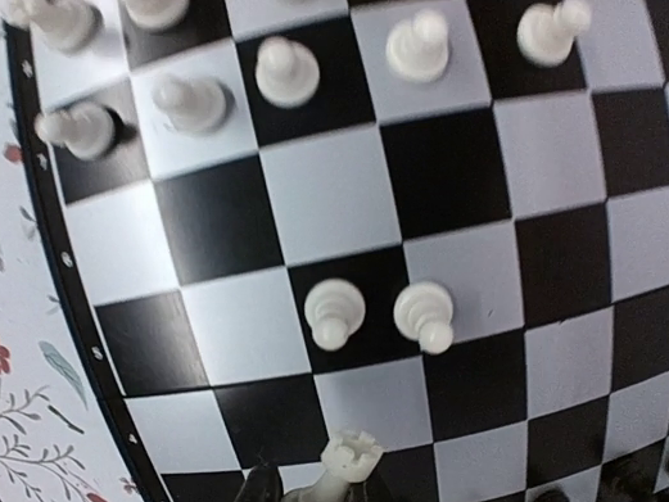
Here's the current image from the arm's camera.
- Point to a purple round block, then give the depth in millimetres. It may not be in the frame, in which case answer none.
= none
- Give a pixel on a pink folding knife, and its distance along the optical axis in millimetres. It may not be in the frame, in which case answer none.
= none
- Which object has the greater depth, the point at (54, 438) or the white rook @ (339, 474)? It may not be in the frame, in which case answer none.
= point at (54, 438)
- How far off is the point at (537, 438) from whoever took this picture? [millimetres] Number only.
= 125
